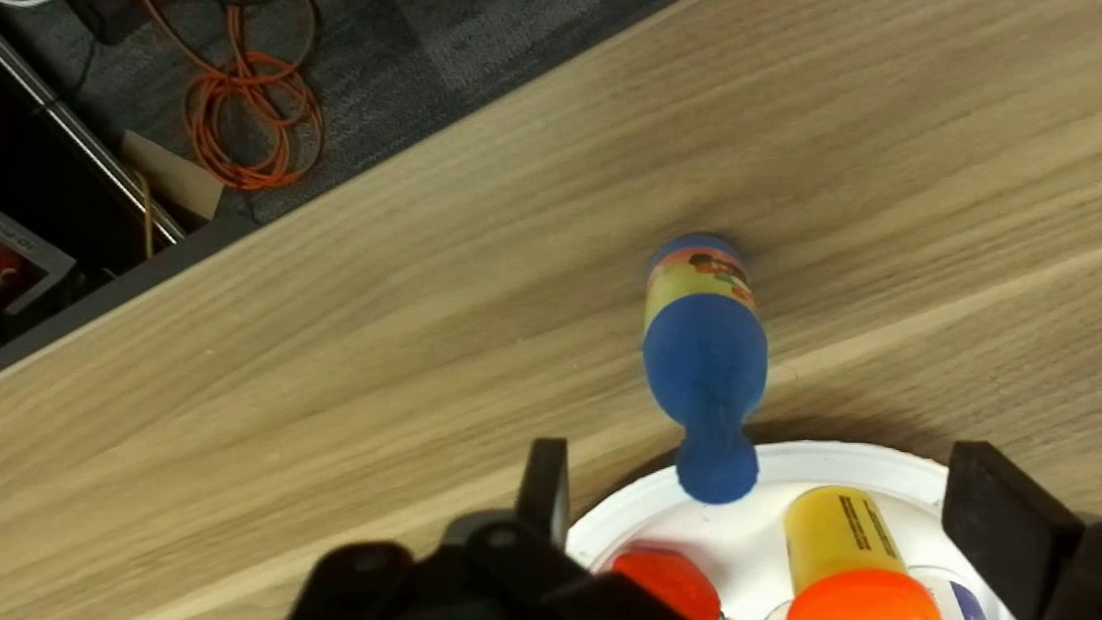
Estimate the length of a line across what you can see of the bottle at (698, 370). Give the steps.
Actual span ≈ 3.1 cm
Endpoints: (647, 379), (767, 359)
Span in the image = √((767 − 647)² + (379 − 359)²) = 122 px
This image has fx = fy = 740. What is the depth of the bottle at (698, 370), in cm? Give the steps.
Depth = focal length × actual span ÷ span in the image = 740 × 3.1 ÷ 122 = 18.8 cm
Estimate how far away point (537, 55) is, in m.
1.23
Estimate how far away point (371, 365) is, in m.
0.27
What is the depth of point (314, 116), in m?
1.29
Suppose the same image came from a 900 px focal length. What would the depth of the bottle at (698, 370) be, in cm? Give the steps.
Depth = focal length × actual span ÷ span in the image = 900 × 3.1 ÷ 122 = 22.9 cm
